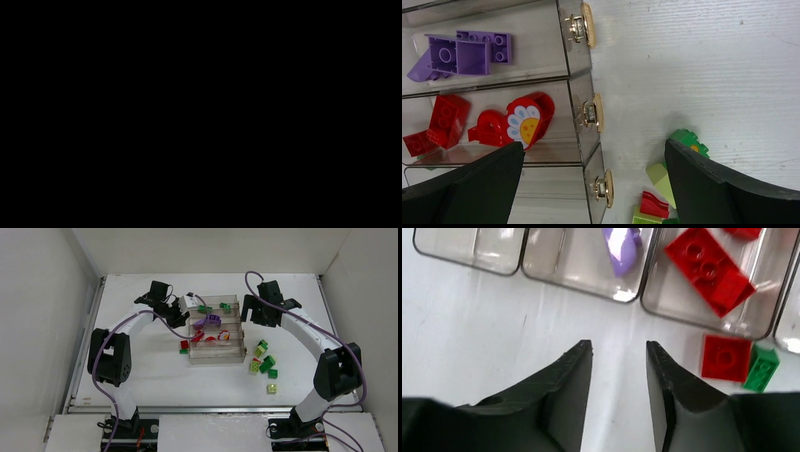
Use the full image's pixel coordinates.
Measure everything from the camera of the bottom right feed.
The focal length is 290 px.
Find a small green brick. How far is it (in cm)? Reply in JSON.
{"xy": [762, 368], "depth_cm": 21.1}
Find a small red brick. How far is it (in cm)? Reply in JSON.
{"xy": [725, 355], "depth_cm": 20.7}
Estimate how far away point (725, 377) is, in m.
0.21
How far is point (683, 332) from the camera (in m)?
0.23
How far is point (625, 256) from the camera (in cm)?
19.7
